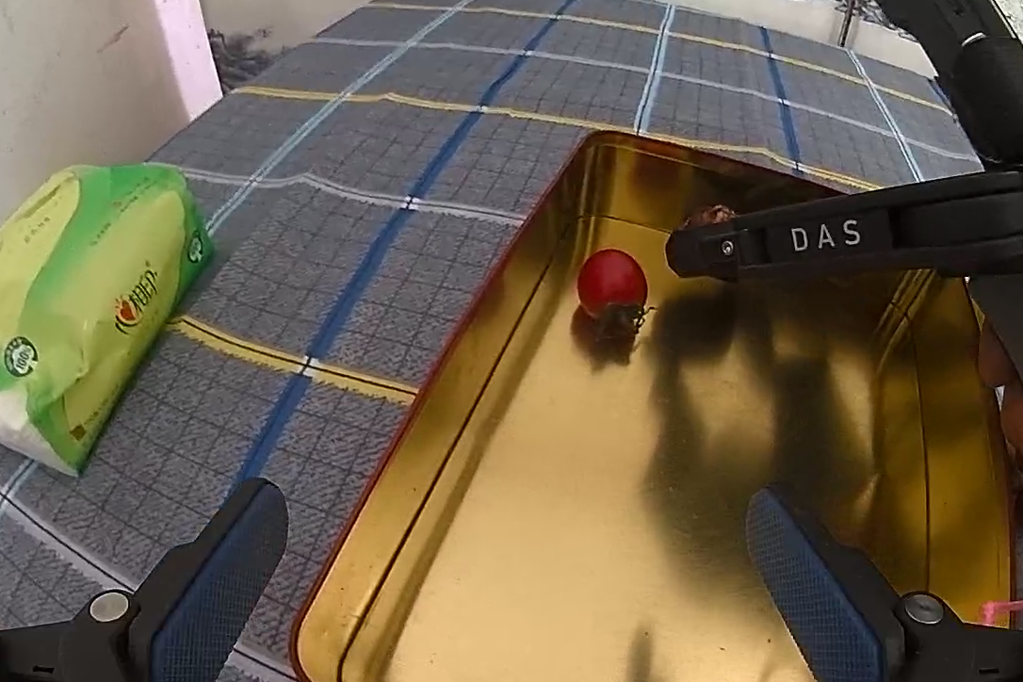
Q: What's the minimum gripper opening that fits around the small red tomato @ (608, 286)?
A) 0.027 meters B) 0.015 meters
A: A)
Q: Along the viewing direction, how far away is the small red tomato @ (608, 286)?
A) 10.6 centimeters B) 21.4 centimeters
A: B)
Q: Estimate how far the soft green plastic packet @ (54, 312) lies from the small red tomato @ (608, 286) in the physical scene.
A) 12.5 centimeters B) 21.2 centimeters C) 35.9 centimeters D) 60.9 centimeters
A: B)
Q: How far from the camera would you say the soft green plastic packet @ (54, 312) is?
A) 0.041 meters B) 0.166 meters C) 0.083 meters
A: B)
